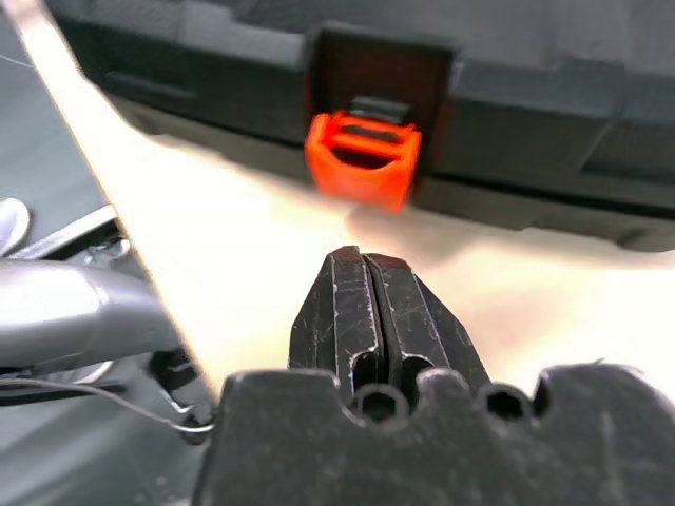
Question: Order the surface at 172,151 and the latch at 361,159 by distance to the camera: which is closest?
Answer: the latch at 361,159

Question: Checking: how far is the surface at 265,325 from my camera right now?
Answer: ~139 mm

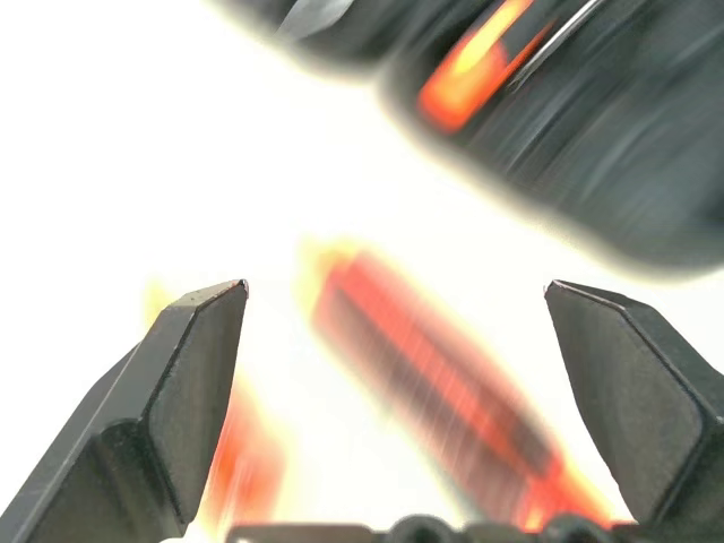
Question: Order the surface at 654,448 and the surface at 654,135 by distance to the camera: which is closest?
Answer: the surface at 654,448

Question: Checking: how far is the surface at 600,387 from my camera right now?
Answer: ~83 mm

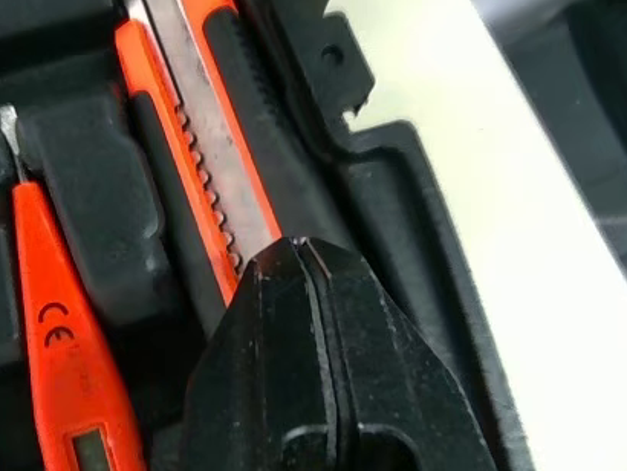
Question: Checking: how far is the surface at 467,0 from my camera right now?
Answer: ~162 mm

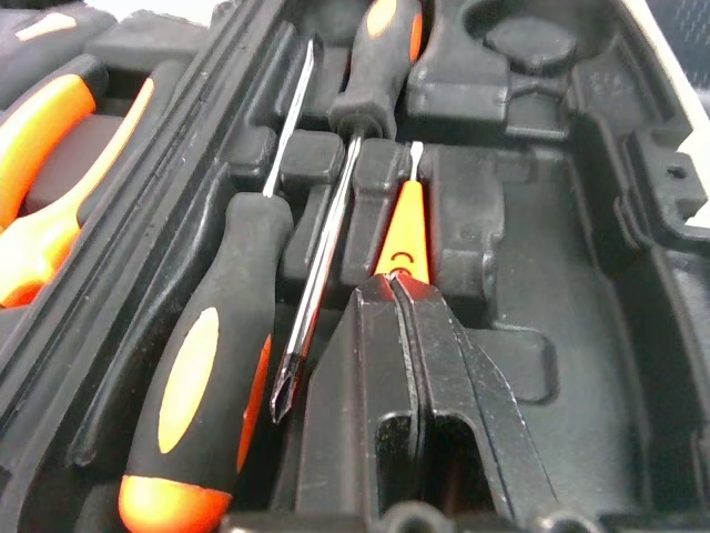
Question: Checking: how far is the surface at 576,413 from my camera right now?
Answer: ~105 mm

